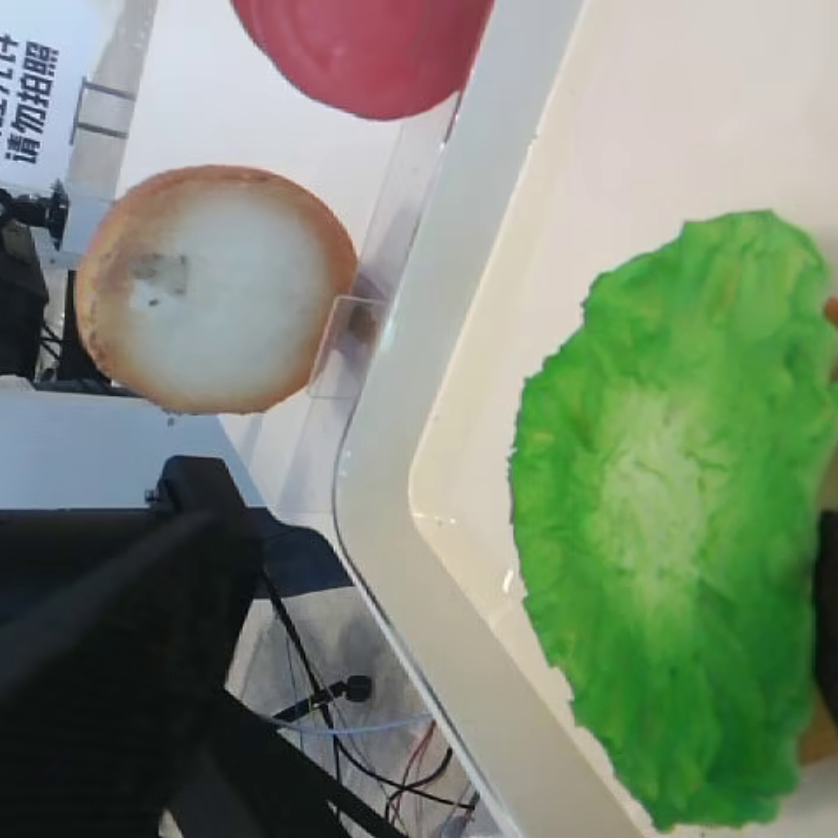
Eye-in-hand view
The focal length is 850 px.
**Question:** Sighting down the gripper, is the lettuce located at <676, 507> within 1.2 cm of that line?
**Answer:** nope

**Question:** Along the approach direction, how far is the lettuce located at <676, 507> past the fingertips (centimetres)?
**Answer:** 0.8 cm ahead.

